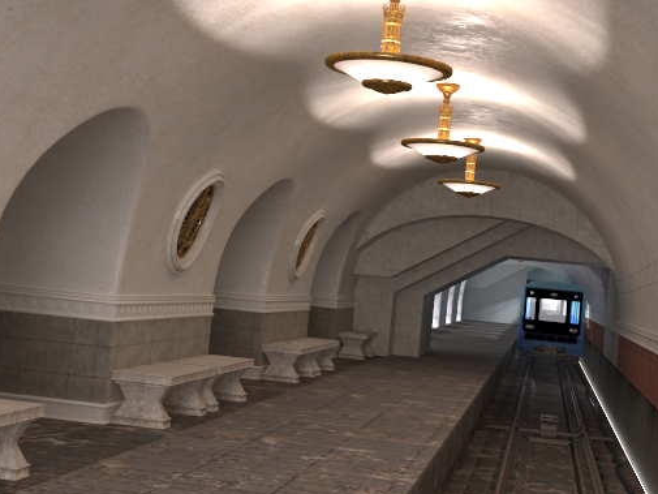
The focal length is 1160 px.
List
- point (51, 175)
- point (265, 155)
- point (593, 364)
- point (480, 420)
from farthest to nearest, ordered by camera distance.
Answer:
point (593, 364), point (480, 420), point (265, 155), point (51, 175)

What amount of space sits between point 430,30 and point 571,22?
244cm

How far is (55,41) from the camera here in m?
7.86

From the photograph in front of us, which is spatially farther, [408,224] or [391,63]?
[408,224]

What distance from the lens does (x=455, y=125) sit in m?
17.1

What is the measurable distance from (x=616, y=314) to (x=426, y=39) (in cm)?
1460

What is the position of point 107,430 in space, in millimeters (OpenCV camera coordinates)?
(-2030, 1680, 10817)

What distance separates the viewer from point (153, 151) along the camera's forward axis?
10779mm

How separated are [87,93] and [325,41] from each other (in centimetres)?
291

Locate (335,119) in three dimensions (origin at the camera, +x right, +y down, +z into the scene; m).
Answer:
(0.08, -1.61, 14.53)

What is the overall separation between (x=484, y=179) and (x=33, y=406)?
15.9 metres

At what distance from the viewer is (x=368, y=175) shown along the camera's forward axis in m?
19.3

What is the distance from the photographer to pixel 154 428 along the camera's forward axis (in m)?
11.2

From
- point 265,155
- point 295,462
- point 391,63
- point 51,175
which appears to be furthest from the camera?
point 265,155

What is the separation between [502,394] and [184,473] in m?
21.9

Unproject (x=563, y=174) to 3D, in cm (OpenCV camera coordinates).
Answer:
(387, -120, 1891)

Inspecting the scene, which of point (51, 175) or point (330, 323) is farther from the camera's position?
point (330, 323)

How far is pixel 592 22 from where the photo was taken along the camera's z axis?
825 cm

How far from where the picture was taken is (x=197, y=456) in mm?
9809

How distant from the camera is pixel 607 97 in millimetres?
10313

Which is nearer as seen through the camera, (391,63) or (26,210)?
(391,63)

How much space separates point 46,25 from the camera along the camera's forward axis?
7.59 metres

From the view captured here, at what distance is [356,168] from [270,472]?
9423 mm
